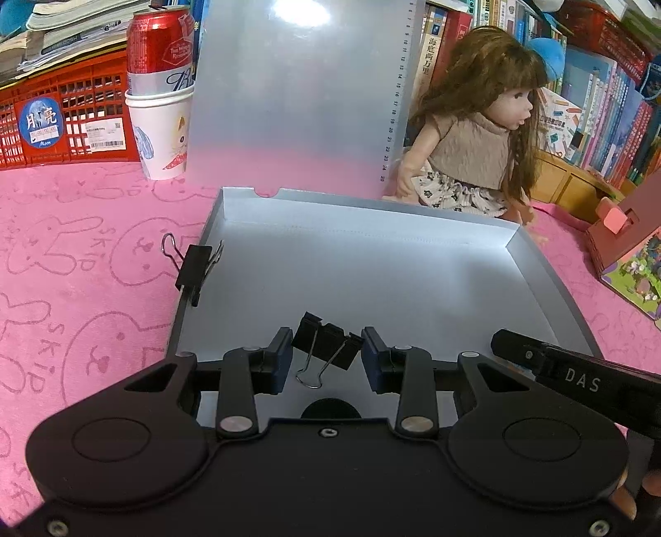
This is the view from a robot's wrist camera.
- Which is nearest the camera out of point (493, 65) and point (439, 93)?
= point (493, 65)
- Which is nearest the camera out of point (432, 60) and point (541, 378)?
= point (541, 378)
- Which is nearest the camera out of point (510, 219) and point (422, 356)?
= point (422, 356)
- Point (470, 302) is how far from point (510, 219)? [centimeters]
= 15.6
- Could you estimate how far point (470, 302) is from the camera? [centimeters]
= 22.6
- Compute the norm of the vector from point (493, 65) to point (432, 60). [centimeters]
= 11.2
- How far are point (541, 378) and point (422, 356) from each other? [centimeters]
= 7.9
